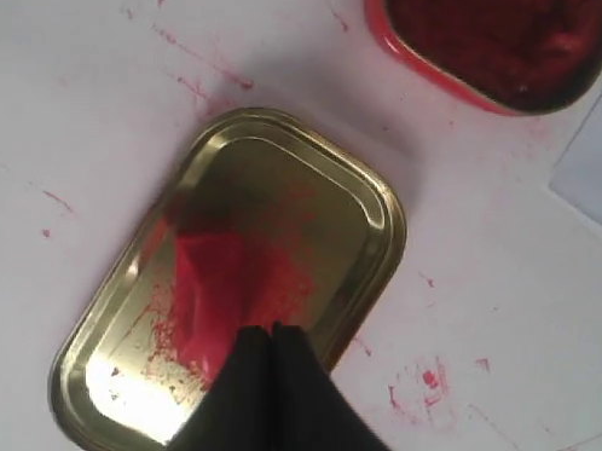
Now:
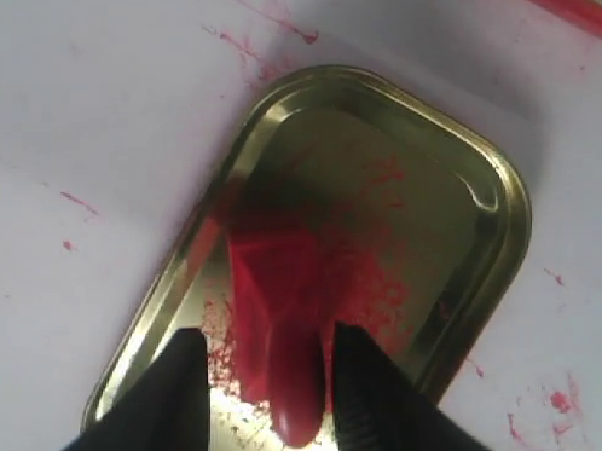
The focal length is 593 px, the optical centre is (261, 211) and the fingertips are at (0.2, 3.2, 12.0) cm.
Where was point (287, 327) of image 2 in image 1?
[218, 308]
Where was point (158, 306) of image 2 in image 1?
[116, 286]
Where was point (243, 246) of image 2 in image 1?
[187, 242]
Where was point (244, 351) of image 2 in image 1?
[182, 324]
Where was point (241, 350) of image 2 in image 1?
[179, 323]
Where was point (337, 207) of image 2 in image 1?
[262, 216]
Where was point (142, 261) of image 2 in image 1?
[104, 249]
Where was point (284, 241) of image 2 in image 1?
[217, 237]
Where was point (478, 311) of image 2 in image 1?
[365, 302]
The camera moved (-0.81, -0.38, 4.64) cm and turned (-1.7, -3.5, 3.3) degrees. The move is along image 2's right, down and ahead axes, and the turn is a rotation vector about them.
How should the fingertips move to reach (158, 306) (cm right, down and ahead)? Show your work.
Match in image 1: (116, 286)
Lens distortion: small
Without the rotation = (116, 286) rotated by (1.7, 3.5, -3.3) degrees = (158, 274)
Disparity in y = 274 - 306 = -32 px
Pixels from centre = 274 - 211 = 63 px
Depth = (focal length * move down - pixels from centre * move ahead) / disparity = (593 * (-0.38) - 63 * 4.64) / (-32) = (-225.34 - 292.32) / (-32) = -517.66 / (-32) = 16.2 cm
Right of the camera = (x - centre x) * depth / focal length = (158 - 261) * 16.2 / 593 = -2.8 cm
Down from the camera = (y - centre y) * depth / focal length = (306 - 211) * 16.2 / 593 = 2.6 cm
From the fingertips = (right, down, depth) - fingertips = (-2.8, 2.6, 16.2) - (0.2, 3.2, 12.0) = (-3.0, -0.6, 4.2) cm
Between the fingers? no
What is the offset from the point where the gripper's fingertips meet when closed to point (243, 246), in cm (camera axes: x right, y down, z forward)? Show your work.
Match in image 1: (187, 242)
Lens distortion: small
Without the rotation = (187, 242) rotated by (1.7, 3.5, -3.3) degrees = (225, 227)
Disparity in y = 227 - 246 = -19 px
Pixels from centre = 227 - 211 = 16 px
Depth = (focal length * move down - pixels from centre * move ahead) / disparity = (593 * (-0.38) - 16 * 4.64) / (-19) = (-225.34 - 74.24) / (-19) = -299.58 / (-19) = 15.8 cm
Right of the camera = (x - centre x) * depth / focal length = (243 - 261) * 15.8 / 593 = -0.5 cm
Down from the camera = (y - centre y) * depth / focal length = (246 - 211) * 15.8 / 593 = 0.9 cm
From the fingertips = (right, down, depth) - fingertips = (-0.5, 0.9, 15.8) - (0.2, 3.2, 12.0) = (-0.7, -2.3, 3.8) cm
Between the fingers? no
